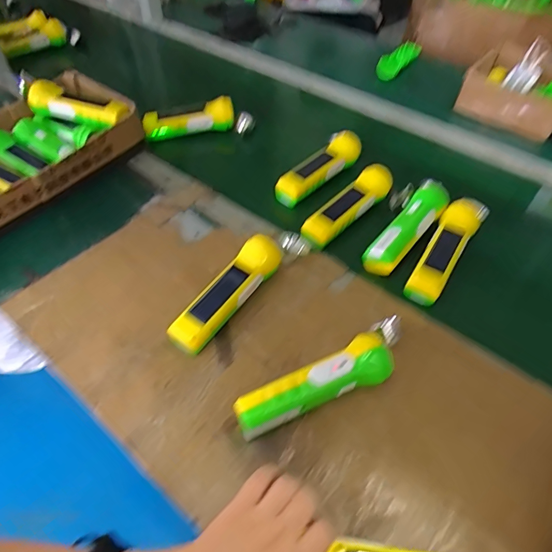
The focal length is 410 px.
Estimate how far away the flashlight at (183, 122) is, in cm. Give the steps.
Edges: (144, 130), (234, 111)
True size ≈ 17.5 cm
Size in the image = √((234 − 144)² + (130 − 111)²) = 92 px
Distance from the camera = focal length × true size ÷ size in the image = 410 × 17.5 ÷ 92 = 78.0 cm
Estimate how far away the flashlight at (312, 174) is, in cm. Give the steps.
Edges: (277, 201), (358, 136)
True size ≈ 17.2 cm
Size in the image = √((358 − 277)² + (201 − 136)²) = 104 px
Distance from the camera = focal length × true size ÷ size in the image = 410 × 17.2 ÷ 104 = 67.8 cm
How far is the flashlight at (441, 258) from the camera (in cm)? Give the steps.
Edges: (474, 199), (413, 302)
True size ≈ 16.5 cm
Size in the image = √((474 − 413)² + (302 − 199)²) = 120 px
Distance from the camera = focal length × true size ÷ size in the image = 410 × 16.5 ÷ 120 = 56.4 cm
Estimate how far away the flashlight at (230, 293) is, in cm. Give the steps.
Edges: (173, 342), (291, 233)
True size ≈ 20.3 cm
Size in the image = √((291 − 173)² + (342 − 233)²) = 161 px
Distance from the camera = focal length × true size ÷ size in the image = 410 × 20.3 ÷ 161 = 51.7 cm
